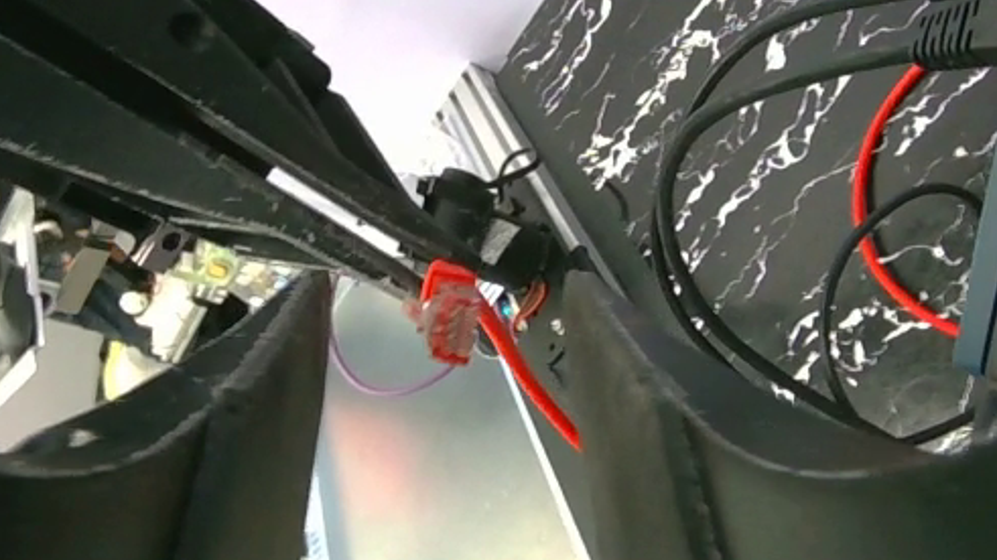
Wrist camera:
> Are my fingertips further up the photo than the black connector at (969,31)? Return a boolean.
False.
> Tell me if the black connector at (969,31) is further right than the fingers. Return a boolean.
True
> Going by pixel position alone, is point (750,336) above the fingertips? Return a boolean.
False.
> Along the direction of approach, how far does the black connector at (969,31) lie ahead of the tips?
39 mm.
